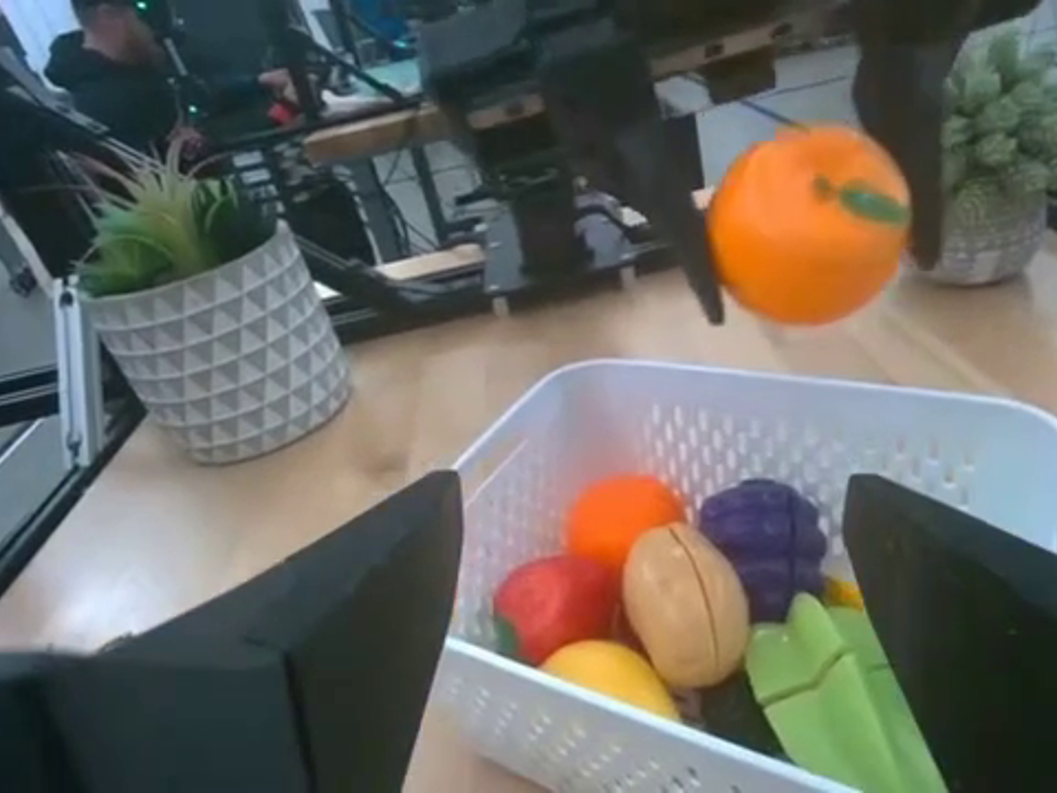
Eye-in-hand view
Once the photo is flipped left to right, which side of the frame holds the white patterned plant pot near (219, 340), right or left? Answer in JSON.
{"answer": "right"}
Someone mistakenly called the smaller of these two the bigger one. Which did they call bigger, the white patterned plant pot near (219, 340) or the orange fruit near (807, 212)? Answer in JSON.
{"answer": "the orange fruit"}
